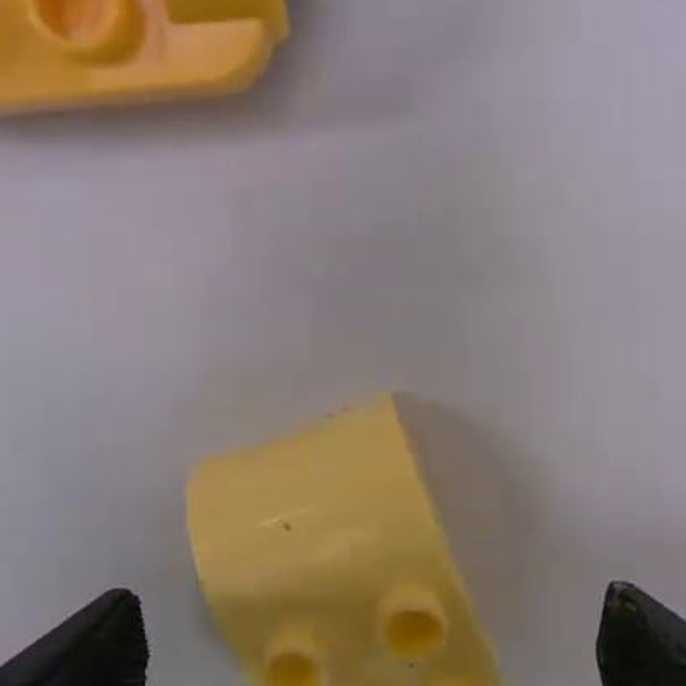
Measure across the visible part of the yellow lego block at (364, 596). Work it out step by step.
Real size ≈ 2.9 cm
Edges: (233, 647), (451, 563)
Size in pixels = √((451 − 233)² + (647 − 563)²) = 234 px
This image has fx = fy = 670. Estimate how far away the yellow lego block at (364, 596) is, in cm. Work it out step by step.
Depth = focal length × real size ÷ size in pixels = 670 × 2.9 ÷ 234 = 8.3 cm
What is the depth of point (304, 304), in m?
0.09
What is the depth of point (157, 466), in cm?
10.0
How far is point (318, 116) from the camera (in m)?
0.09
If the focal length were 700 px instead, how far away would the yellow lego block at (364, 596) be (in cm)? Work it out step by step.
Depth = focal length × real size ÷ size in pixels = 700 × 2.9 ÷ 234 = 8.7 cm
